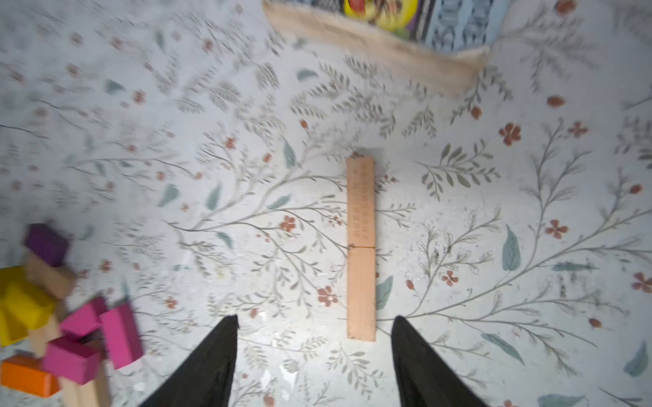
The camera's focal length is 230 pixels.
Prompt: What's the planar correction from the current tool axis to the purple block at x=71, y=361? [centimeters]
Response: 27.5 cm to the left / 17.8 cm down

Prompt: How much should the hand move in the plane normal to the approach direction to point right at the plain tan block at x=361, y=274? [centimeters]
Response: 3.9 cm to the right / 5.7 cm down

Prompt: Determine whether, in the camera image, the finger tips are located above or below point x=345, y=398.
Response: above

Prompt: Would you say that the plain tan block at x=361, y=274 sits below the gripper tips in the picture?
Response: no

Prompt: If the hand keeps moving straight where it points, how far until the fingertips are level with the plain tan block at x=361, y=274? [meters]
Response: 0.090 m

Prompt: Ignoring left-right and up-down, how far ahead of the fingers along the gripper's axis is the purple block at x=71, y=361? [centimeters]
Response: 8.8 cm

